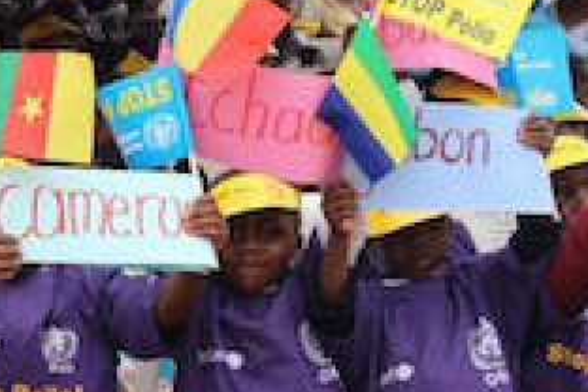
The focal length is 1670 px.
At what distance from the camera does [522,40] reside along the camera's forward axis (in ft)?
11.9

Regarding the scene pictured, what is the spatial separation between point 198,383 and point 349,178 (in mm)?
531

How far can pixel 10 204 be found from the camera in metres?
3.11

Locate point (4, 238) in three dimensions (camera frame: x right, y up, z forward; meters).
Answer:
(-0.54, -0.08, 3.13)

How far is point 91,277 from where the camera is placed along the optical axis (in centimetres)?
351

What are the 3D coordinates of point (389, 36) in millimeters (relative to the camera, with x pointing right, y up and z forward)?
(191, 319, 3361)

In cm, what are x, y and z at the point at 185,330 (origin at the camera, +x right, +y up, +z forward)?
(-22, -28, 342)

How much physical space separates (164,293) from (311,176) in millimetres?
373

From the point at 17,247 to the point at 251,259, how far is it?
50cm

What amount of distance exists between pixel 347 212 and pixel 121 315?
0.52 m

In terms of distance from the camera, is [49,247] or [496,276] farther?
[496,276]

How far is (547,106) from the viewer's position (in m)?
3.55

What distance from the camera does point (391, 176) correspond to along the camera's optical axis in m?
3.34

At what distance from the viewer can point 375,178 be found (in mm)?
3318

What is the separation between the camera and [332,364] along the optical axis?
3496mm

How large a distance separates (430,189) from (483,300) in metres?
0.39

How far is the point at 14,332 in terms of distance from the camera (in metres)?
3.41

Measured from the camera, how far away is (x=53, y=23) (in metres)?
6.24

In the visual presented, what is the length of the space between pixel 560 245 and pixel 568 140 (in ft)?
1.12
